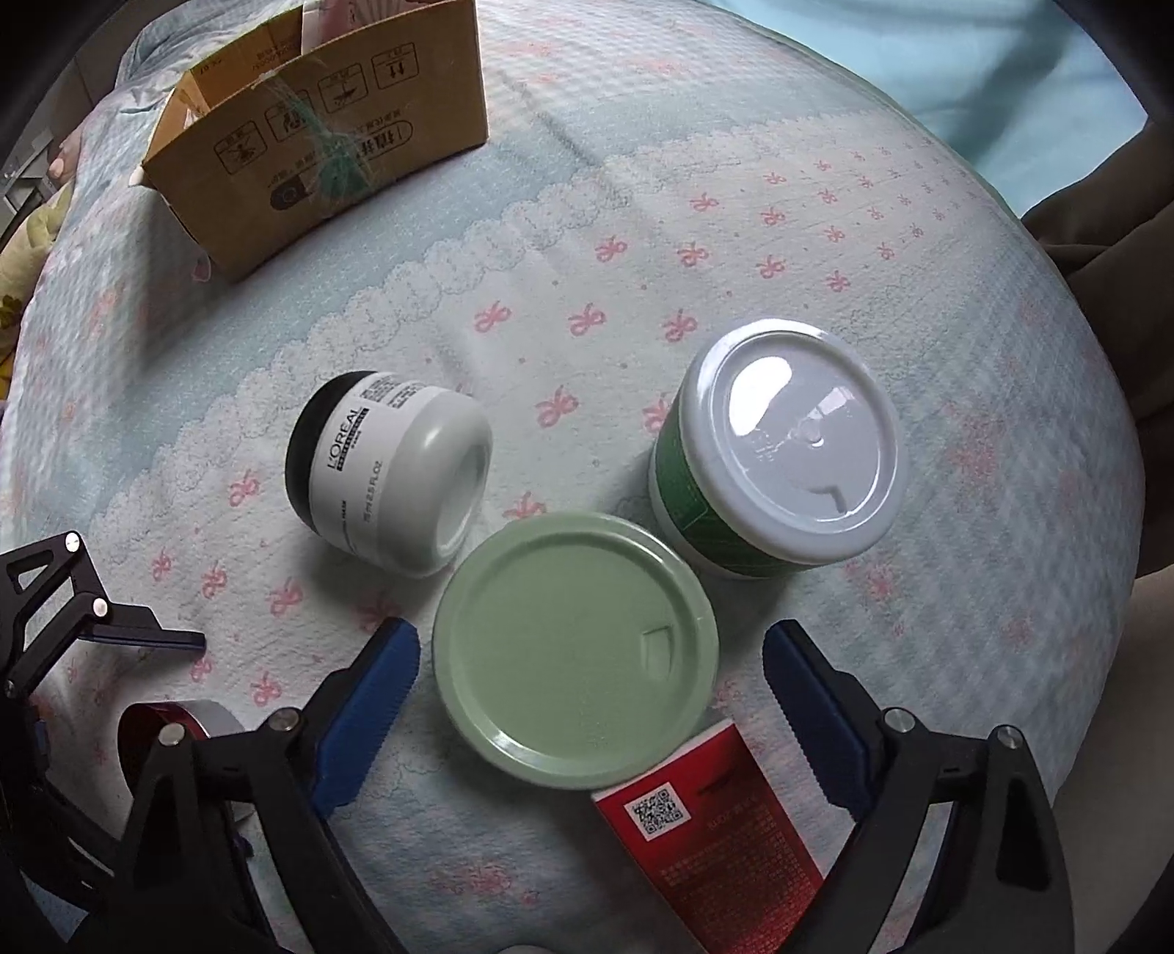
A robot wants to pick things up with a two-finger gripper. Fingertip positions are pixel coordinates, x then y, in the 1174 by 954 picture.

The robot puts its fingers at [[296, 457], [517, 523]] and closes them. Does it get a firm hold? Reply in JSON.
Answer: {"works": true}

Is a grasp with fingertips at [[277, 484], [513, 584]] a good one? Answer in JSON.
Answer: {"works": true}

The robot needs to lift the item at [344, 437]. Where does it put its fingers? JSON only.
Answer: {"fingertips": [[277, 481], [534, 528]]}

